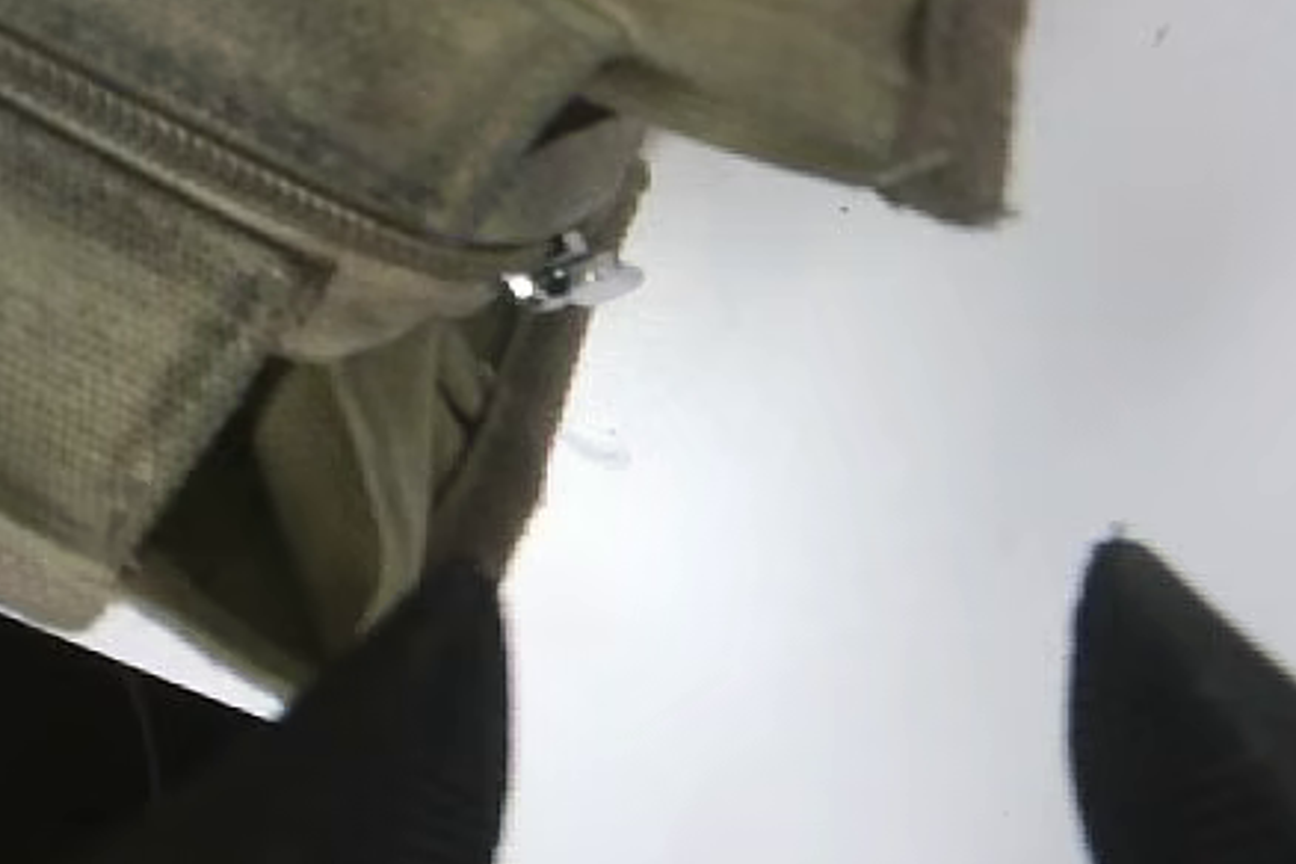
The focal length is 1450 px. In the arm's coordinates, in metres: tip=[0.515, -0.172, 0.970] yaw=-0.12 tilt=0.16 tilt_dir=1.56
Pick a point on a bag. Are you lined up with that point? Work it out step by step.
Bag: at (282, 31)
Going straight down, the gripper lands at: (796, 244)
Gap right in the picture ~ -0.035 m
Gap up in the picture ~ 0.052 m
Picture right, in the arm's axes = (cos(yaw), sin(yaw)) = (cos(-0.12), sin(-0.12)) = (0.993, -0.120)
Picture up, in the arm's axes = (-sin(yaw), cos(yaw)) = (0.120, 0.993)
Move = gap right * picture right + gap up * picture up = -0.035 * (0.993, -0.120) + 0.052 * (0.120, 0.993) = (-0.029, 0.056) m
Goal = tip + move = (0.515, -0.172) + (-0.029, 0.056) = (0.486, -0.116) m
Length of the move = sqrt((-0.029)**2 + 0.056**2) = 0.063 m
Lined up (within 0.02 m)? 0.063 >= 0.02, so no
